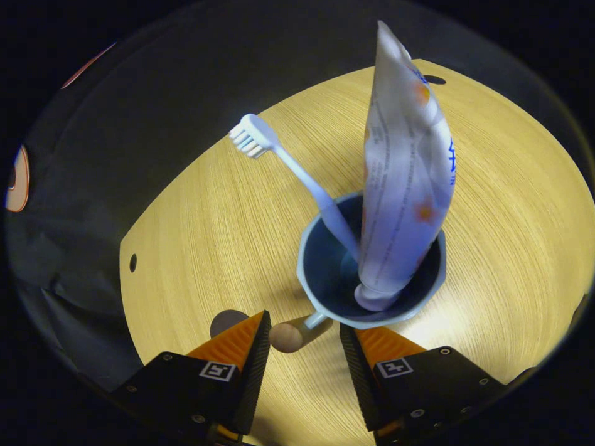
<question>From the camera, how far is the wooden desktop at pixel <198, 224>?</question>
<answer>29.6 centimeters</answer>
<question>For the spot at <180, 266> and the spot at <246, 258>, whose distance to the camera is larger?</question>
<answer>the spot at <180, 266></answer>
<question>Estimate the distance from the camera to the spot at <283, 90>.</question>
<answer>30.1 centimeters</answer>
<question>how about the spot at <253, 161>, is it farther than 10 centimeters from the camera
(Y/N)</question>
<answer>Y</answer>
